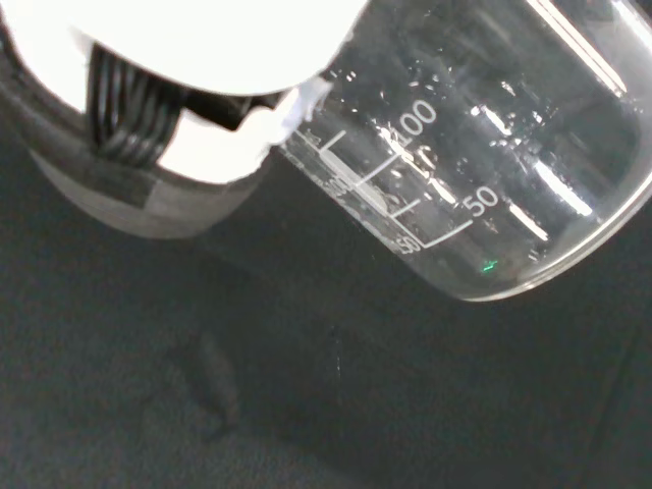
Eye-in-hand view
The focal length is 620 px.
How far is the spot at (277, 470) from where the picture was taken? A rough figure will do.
Close to 28 cm.

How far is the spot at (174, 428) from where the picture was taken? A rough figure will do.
Close to 27 cm.

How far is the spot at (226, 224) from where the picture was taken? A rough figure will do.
Close to 28 cm.

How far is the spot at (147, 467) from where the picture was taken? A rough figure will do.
Close to 26 cm.

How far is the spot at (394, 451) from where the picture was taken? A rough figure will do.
Close to 30 cm.

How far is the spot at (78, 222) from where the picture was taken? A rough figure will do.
Close to 26 cm.

